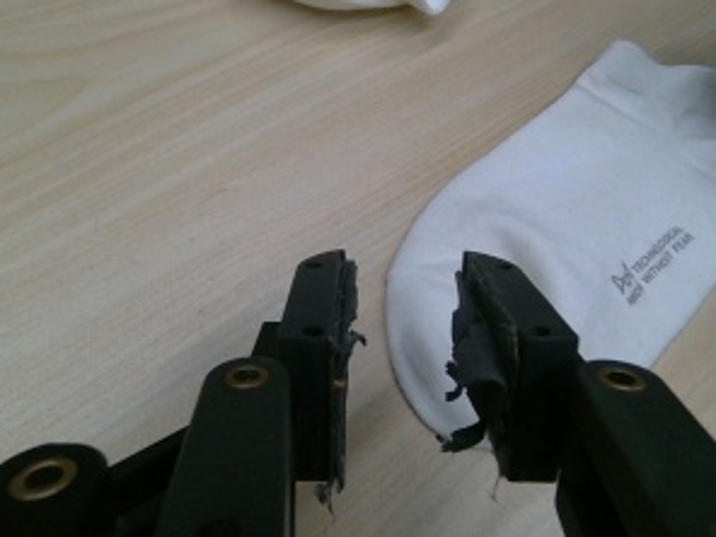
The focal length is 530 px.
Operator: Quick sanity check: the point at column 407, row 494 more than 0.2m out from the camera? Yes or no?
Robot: No.
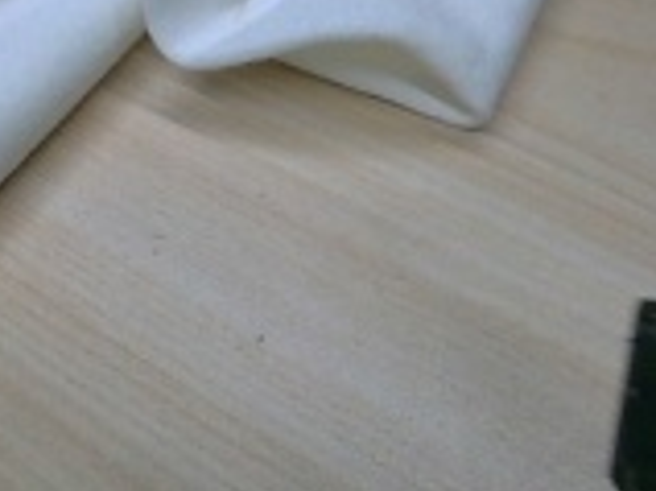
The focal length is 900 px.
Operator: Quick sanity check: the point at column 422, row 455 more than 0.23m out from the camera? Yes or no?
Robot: No.
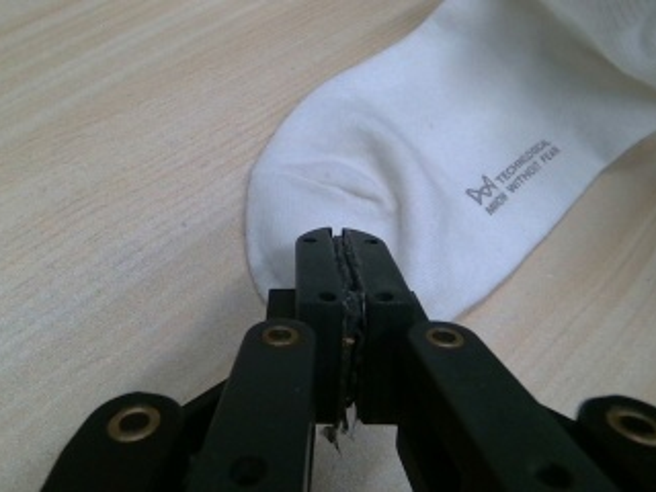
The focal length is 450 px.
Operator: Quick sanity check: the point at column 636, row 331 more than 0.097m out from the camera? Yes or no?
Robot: Yes.
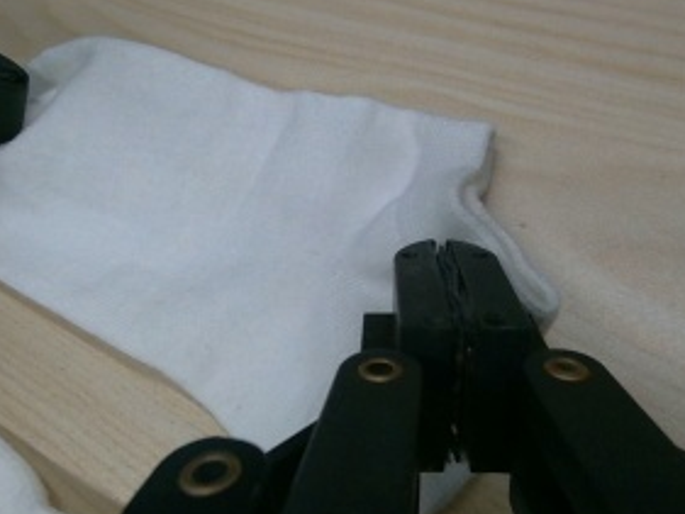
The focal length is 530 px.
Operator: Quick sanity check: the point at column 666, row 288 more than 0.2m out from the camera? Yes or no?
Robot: No.
